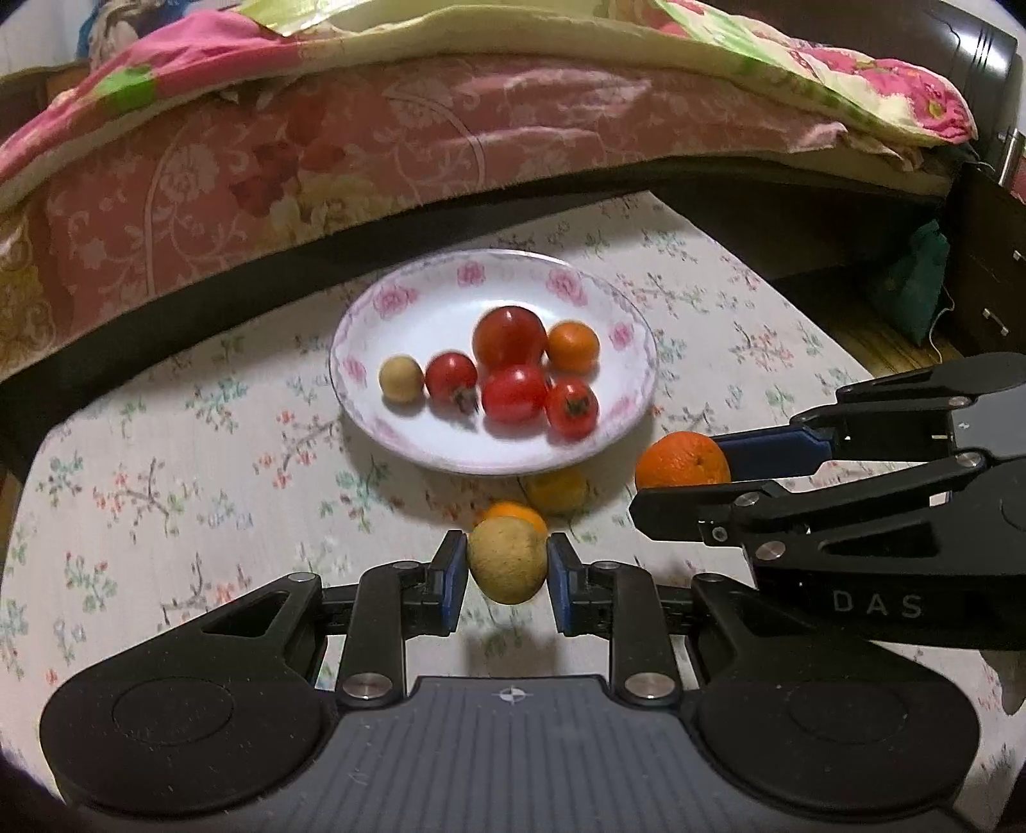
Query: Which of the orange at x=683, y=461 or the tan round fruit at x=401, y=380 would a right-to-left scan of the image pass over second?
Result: The tan round fruit
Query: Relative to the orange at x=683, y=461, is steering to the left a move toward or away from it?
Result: Away from
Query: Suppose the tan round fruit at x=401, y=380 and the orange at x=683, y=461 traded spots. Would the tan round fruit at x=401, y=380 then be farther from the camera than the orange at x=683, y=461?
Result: No
